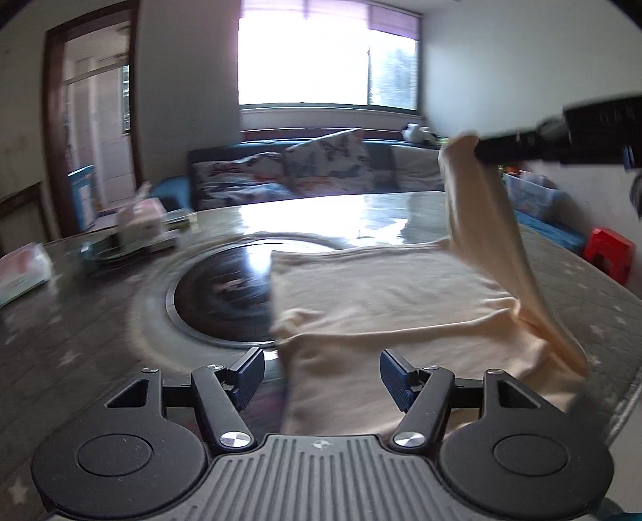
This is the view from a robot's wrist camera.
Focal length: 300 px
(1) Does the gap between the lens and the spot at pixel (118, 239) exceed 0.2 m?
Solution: Yes.
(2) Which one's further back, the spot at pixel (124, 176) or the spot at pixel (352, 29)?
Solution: The spot at pixel (124, 176).
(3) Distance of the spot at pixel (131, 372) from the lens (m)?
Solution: Approximately 0.22 m.
